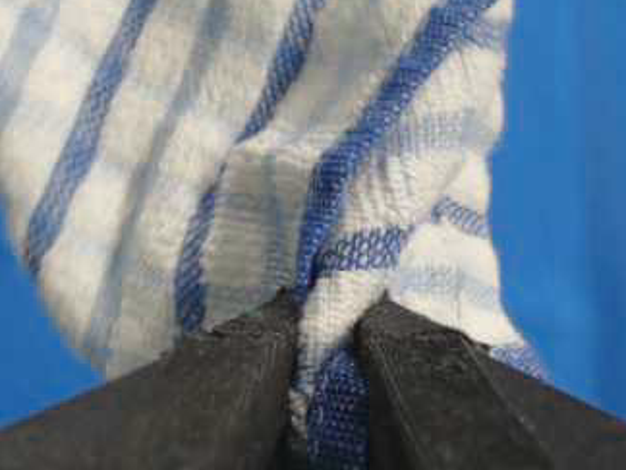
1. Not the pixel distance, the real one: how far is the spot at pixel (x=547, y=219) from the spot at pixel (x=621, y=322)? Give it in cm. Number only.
5.5
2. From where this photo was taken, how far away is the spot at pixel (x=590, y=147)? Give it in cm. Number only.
54.4
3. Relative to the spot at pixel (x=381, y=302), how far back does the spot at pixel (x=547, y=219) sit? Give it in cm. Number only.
37.1
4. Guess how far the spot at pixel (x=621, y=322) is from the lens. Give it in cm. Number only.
49.5
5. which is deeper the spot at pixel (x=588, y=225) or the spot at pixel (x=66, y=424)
spot at pixel (x=588, y=225)
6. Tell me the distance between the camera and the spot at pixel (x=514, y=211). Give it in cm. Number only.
52.4
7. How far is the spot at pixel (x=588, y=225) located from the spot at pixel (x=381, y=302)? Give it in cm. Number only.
38.6
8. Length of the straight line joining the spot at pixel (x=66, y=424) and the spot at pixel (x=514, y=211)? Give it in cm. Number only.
43.3
